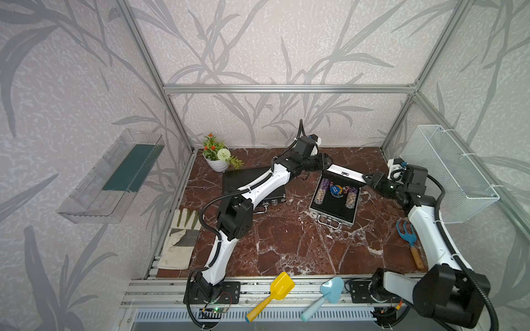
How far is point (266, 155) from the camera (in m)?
1.201
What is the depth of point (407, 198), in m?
0.588
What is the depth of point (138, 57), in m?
0.820
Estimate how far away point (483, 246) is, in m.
0.675
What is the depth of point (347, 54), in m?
0.865
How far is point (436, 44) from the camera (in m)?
0.821
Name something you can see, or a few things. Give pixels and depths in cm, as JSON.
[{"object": "yellow toy shovel", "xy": [280, 287], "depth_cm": 76.2}]
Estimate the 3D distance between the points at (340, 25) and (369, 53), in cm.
17.7
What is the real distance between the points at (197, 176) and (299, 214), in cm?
58.4
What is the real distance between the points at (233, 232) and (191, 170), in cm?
70.4
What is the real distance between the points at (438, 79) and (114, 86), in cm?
125.7
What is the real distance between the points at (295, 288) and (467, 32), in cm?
112.3
